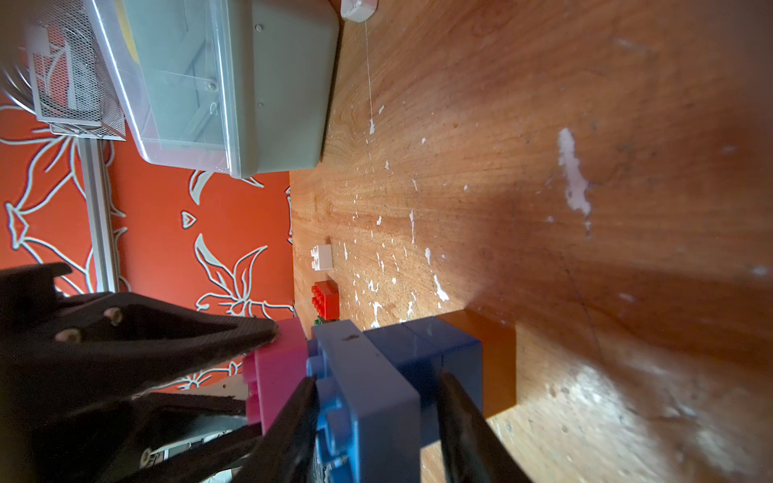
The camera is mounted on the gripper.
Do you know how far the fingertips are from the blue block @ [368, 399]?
2.4 centimeters.

